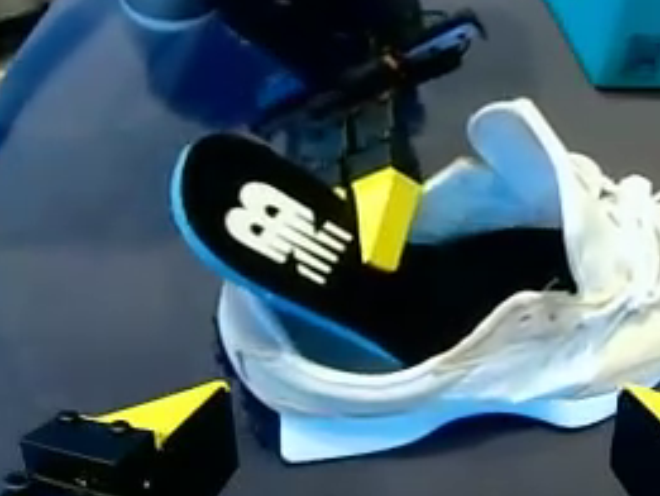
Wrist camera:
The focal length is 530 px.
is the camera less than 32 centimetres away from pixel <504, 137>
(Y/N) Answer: Y.
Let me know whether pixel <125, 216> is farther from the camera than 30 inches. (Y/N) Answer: N.
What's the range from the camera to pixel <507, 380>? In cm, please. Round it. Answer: Depth: 22 centimetres.
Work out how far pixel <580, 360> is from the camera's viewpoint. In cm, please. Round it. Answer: Pixel <580, 360> sits about 22 centimetres away.
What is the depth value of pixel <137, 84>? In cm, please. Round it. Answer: Somewhere near 48 centimetres.
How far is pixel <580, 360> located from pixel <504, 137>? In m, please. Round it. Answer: Roughly 0.11 metres in a straight line.
